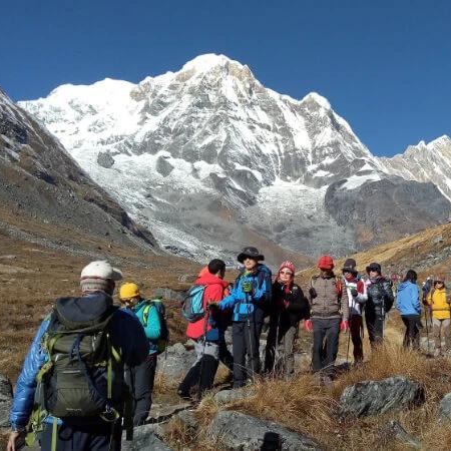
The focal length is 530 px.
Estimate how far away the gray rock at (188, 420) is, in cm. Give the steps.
Opposite edges: (177, 417), (196, 417)
Real size ≈ 23.0 cm
Apparent size = 196 - 177 = 19 px
Distance = focal length × real size / apparent size = 530 × 23.0 / 19 = 641.6 cm
